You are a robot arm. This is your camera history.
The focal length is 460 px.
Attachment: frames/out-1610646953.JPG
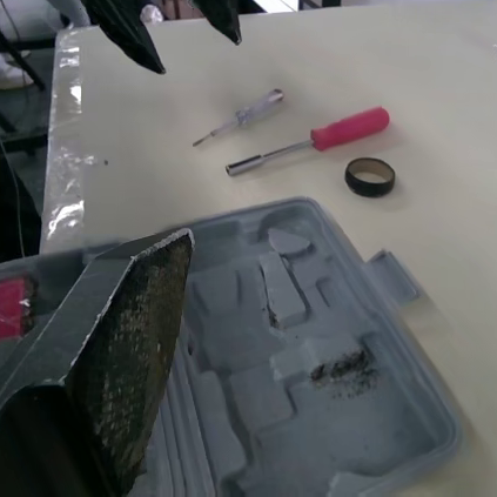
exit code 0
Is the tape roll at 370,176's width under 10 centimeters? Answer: Yep.
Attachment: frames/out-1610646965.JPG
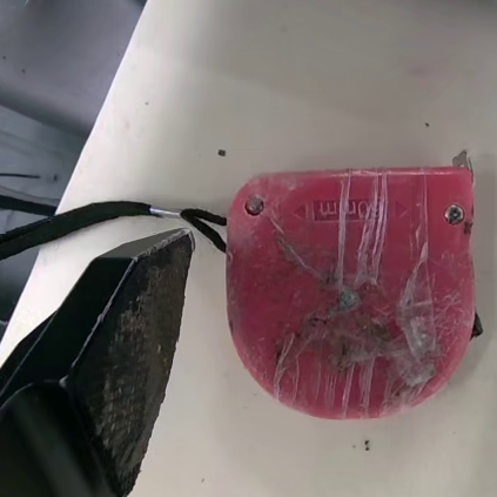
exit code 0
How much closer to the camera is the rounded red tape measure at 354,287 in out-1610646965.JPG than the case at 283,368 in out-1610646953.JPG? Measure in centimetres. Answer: 14.8 centimeters.
